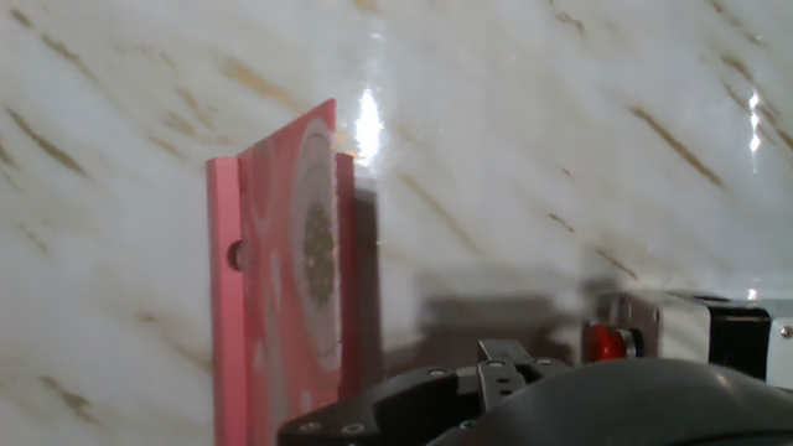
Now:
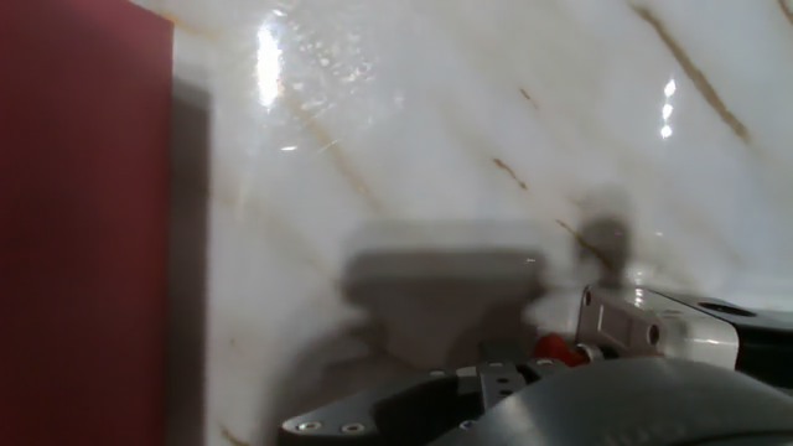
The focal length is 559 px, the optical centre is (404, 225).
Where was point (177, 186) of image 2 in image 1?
[360, 250]
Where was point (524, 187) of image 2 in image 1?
[572, 230]
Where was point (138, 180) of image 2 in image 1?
[345, 249]
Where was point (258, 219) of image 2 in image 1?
[407, 265]
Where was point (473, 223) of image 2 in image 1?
[541, 256]
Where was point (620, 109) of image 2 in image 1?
[629, 175]
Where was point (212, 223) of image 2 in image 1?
[381, 270]
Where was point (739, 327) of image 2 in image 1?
[712, 308]
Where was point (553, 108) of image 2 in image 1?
[585, 179]
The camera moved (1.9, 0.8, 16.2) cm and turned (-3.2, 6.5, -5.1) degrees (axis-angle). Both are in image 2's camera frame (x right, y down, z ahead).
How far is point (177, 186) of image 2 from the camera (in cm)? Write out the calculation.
Same point in image 1: (360, 250)
Lens distortion: small
With the camera's turn undone = (360, 250) rotated by (3.2, -6.5, 5.1) degrees = (295, 212)
Disparity in x = 295 - 177 = 118 px
Pixels from centre = 295 - 404 = -109 px
Depth = (focal length · move right - pixels from centre · move ahead) / disparity = (559 · 1.9 - (-109) · 16.2) / 118 = (1062.1 - (-1765.8)) / 118 = 2827.9 / 118 = 24.0 cm
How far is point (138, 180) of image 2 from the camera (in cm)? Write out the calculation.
Same point in image 1: (345, 249)
Lens distortion: small
With the camera's turn undone = (345, 249) rotated by (3.2, -6.5, 5.1) degrees = (279, 210)
Disparity in x = 279 - 138 = 141 px
Pixels from centre = 279 - 404 = -125 px
Depth = (focal length · move right - pixels from centre · move ahead) / disparity = (559 · 1.9 - (-125) · 16.2) / 141 = (1062.1 - (-2025)) / 141 = 3087.1 / 141 = 21.9 cm
